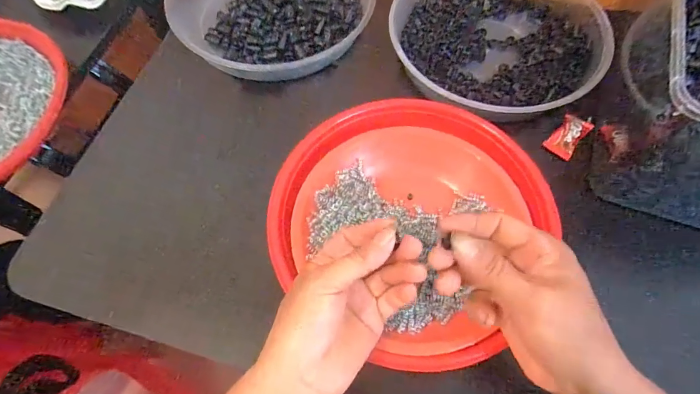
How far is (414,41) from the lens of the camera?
0.441 metres

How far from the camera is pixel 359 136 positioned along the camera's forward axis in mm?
367

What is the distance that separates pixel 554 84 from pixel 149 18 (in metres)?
0.525

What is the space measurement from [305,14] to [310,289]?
0.337m

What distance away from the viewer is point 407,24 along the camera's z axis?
449 mm

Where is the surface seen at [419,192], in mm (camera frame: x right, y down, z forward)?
(65, -4, 360)

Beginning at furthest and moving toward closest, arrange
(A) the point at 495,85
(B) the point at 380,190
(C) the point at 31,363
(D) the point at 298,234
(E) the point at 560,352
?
(C) the point at 31,363
(A) the point at 495,85
(B) the point at 380,190
(D) the point at 298,234
(E) the point at 560,352

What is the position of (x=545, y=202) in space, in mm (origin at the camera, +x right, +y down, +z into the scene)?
(171, 5, 336)

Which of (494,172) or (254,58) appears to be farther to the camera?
(254,58)

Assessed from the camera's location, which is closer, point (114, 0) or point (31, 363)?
point (114, 0)

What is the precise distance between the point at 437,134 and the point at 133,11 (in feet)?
1.447

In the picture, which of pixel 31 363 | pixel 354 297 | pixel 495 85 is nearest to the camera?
pixel 354 297

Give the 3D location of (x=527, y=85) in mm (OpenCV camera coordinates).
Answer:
(186, -116, 404)

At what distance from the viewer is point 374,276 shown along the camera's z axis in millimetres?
268

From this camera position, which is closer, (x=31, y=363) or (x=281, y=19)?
(x=281, y=19)

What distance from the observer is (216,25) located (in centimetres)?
46.0

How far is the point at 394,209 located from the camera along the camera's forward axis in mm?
348

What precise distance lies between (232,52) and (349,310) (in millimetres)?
327

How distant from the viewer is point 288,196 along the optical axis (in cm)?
34.3

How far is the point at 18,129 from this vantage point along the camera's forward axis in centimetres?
39.5

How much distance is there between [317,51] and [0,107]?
1.143ft

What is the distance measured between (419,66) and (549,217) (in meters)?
0.209

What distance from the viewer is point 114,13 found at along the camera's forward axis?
0.494 meters
